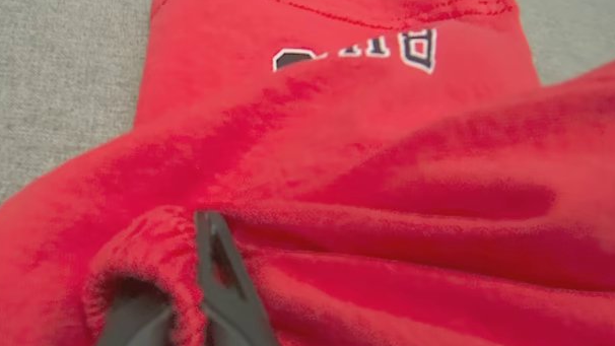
Q1. distance camera the surface at (32,42)
a) 146mm
b) 68mm
c) 15mm
d) 32mm
A1. a) 146mm

Q2. What's the camera's distance to the surface at (35,60)?
a) 263mm
b) 141mm
A2. b) 141mm

Q3. Any idea how far the surface at (319,8) is from the surface at (32,42)?
a) 25mm
b) 50mm
c) 97mm
A3. c) 97mm

Q4. Which object, the surface at (319,8) or the surface at (17,140), has more distance to the camera?
a) the surface at (319,8)
b) the surface at (17,140)
A4. a) the surface at (319,8)

Q5. Kindly provide the distance between the surface at (431,11) and the surface at (35,60).
a) 210mm
b) 87mm
c) 326mm
d) 135mm
A5. d) 135mm

Q6. Could you tell me how far apart the surface at (17,140) and the surface at (132,55) really are?
a) 91mm
b) 52mm
A6. b) 52mm

Q7. how far away is the surface at (38,36) from the camera in this shot
a) 149mm
b) 211mm
c) 300mm
d) 105mm
A7. a) 149mm

Q8. Figure out the depth difference between the surface at (431,11) and the closer surface at (132,55)
a) 54mm
b) 85mm
c) 34mm
A8. c) 34mm

